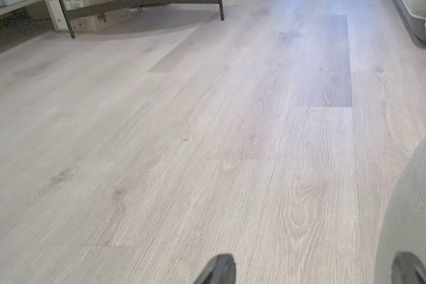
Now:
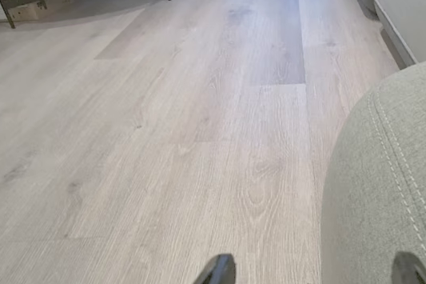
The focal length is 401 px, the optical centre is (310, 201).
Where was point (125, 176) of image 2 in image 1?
[169, 187]
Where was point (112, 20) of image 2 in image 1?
[166, 36]
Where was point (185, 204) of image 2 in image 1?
[226, 220]
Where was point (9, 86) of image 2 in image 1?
[65, 92]
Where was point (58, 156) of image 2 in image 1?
[106, 163]
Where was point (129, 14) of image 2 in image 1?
[183, 31]
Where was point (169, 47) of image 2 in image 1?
[218, 64]
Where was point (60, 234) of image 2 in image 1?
[101, 240]
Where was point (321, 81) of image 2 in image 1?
[368, 106]
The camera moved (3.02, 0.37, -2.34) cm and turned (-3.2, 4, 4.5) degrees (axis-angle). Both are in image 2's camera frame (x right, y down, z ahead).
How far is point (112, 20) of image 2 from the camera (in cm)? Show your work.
Match in image 1: (166, 36)
Lens distortion: small
Without the rotation = (166, 36) rotated by (3.2, -4, -4.5) degrees = (115, 17)
Parallax in x = 115 − 112 = 3 px, too small to triangulate
Depth by eye ≈ 175.6 cm
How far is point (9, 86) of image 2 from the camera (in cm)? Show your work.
Match in image 1: (65, 92)
Lens distortion: too large to triangulate
Depth by eye ≈ 125.2 cm
